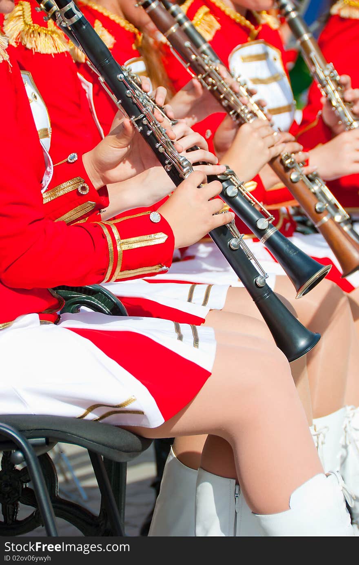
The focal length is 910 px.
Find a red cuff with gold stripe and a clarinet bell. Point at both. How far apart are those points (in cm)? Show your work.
Red cuff with gold stripe: pixel (138, 246), depth ≈ 120.8 cm
Clarinet bell: pixel (286, 328), depth ≈ 129.3 cm
Gap across the image ≈ 23.8 cm
Depth gap = 129.3 − 120.8 = 8.5 cm
Distance = √(gap across the image² + depth gap²) = √(23.8² + 8.5²) = 25.3 cm
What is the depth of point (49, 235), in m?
1.153
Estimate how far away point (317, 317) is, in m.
1.528
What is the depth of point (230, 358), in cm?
117.4
